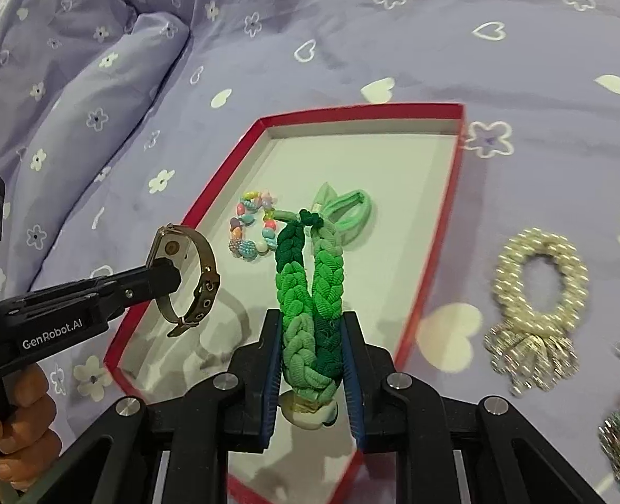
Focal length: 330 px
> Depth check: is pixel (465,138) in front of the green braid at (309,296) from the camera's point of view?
No
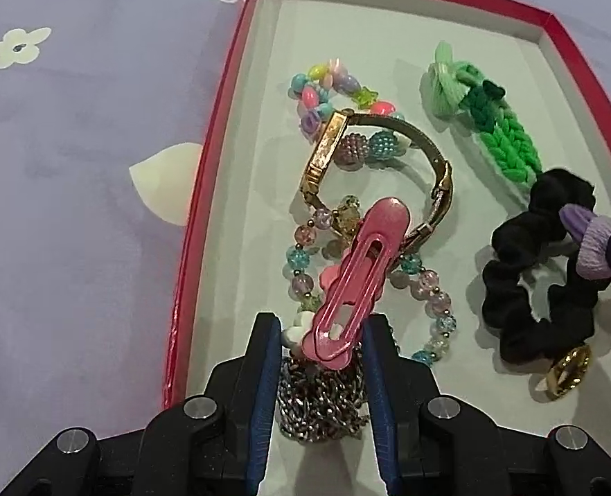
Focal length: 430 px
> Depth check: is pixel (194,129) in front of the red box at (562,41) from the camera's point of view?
Yes
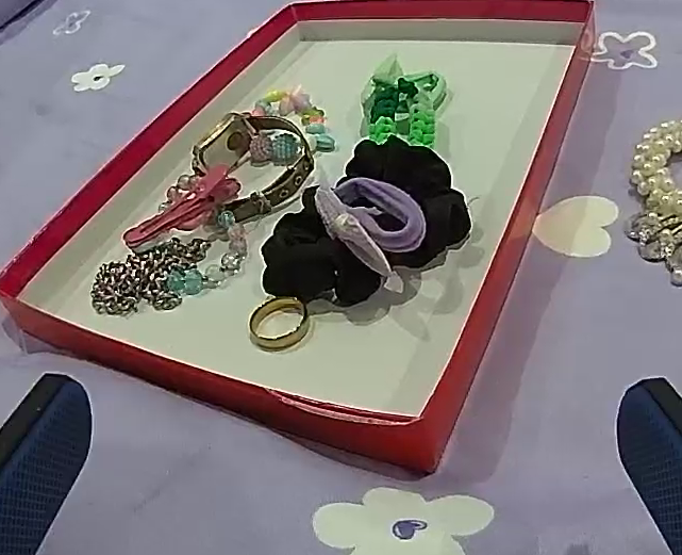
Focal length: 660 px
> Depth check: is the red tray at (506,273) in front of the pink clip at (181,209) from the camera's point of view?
Yes
